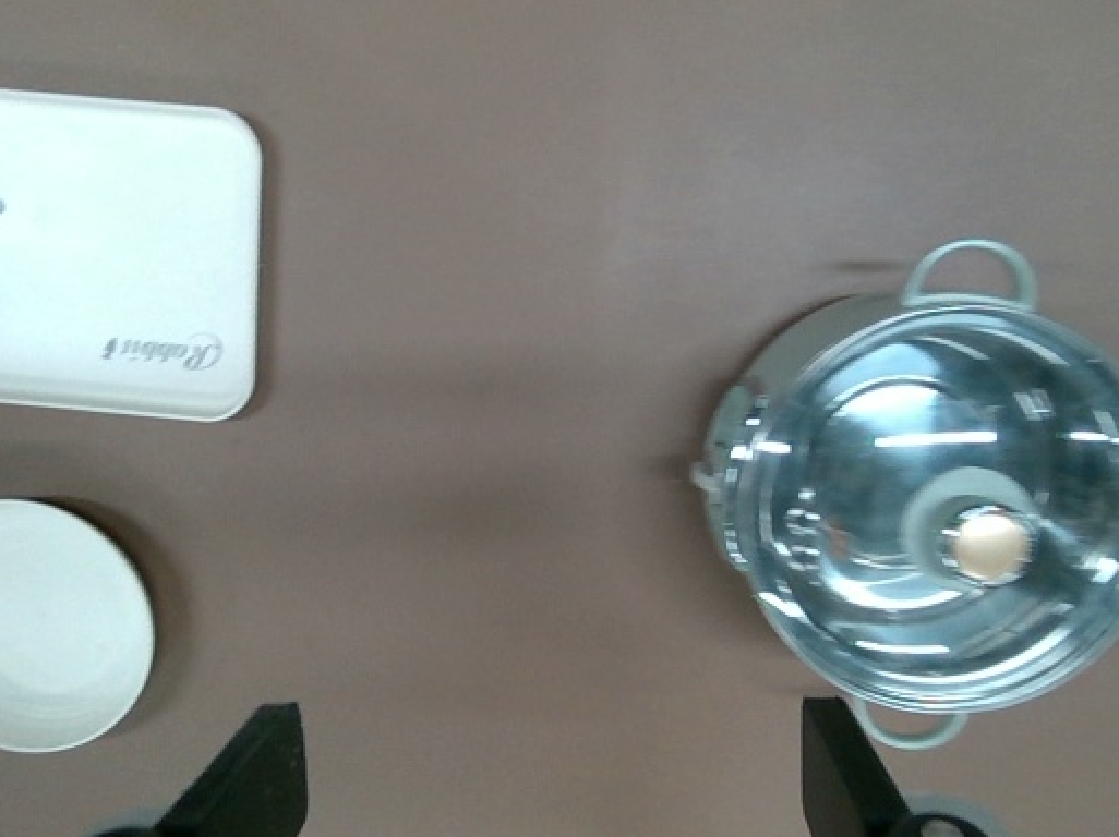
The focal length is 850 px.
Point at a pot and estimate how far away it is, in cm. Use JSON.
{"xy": [943, 539], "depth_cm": 42.8}
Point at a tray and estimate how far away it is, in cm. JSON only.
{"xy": [70, 253], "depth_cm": 59.9}
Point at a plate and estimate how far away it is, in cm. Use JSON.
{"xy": [22, 626], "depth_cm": 64.4}
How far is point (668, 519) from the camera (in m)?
0.615
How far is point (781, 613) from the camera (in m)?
0.491
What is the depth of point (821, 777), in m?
0.137
